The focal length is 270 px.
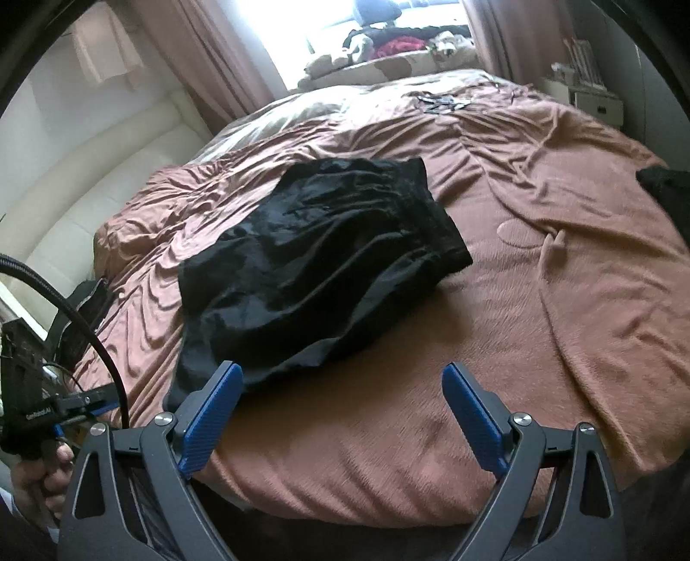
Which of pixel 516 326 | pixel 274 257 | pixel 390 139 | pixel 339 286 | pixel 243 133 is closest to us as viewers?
pixel 516 326

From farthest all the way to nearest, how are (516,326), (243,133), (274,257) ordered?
(243,133), (274,257), (516,326)

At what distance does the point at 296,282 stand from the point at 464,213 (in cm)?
20.7

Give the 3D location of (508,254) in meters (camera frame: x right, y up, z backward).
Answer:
(0.158, 0.035, -0.222)

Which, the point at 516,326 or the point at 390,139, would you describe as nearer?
the point at 516,326

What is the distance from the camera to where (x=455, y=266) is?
0.21m

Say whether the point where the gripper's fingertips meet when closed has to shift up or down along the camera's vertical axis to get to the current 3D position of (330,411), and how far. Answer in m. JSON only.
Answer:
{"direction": "down", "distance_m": 0.057}

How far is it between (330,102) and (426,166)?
79.0 cm

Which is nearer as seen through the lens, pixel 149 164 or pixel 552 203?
pixel 552 203

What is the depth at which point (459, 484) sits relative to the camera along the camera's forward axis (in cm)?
12.4

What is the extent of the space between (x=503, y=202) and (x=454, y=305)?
164 mm

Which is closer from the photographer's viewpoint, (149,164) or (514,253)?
(514,253)

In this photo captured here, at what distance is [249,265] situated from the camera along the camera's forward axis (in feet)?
1.22

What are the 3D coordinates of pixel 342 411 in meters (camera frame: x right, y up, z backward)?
(0.001, -0.091, -0.196)

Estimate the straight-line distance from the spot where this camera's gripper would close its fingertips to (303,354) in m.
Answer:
0.09

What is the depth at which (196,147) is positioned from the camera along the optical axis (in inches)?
55.42

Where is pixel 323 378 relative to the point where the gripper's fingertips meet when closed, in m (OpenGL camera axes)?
(-0.016, -0.036, -0.094)

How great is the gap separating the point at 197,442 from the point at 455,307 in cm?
20.2

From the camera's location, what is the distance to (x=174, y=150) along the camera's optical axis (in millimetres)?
1259

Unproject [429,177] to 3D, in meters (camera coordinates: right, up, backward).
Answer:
(0.133, 0.172, -0.372)

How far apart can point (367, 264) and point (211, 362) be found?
0.638 ft

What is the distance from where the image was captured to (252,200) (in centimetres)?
61.3

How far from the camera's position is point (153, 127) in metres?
1.13

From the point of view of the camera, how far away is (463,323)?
19.9cm

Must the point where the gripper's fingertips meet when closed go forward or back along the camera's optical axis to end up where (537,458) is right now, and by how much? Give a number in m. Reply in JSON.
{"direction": "back", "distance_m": 0.078}

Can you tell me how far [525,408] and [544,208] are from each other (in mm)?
234

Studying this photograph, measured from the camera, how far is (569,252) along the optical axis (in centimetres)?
18.9
